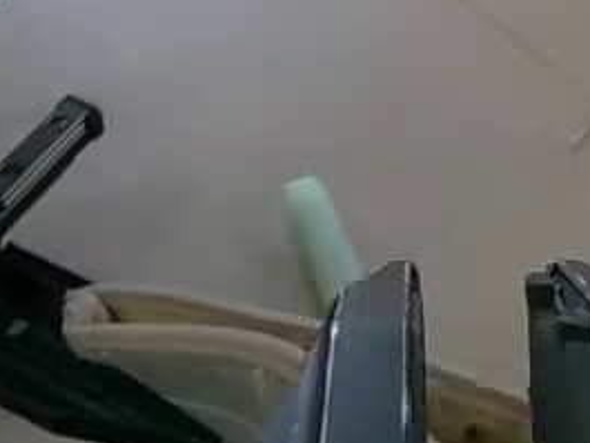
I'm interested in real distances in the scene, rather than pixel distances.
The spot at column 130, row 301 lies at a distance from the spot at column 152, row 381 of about 27 millimetres.
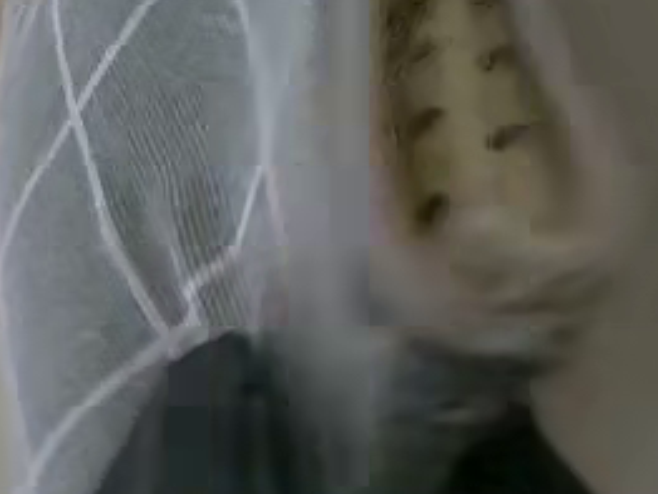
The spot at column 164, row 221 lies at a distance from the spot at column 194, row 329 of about 17 millimetres.
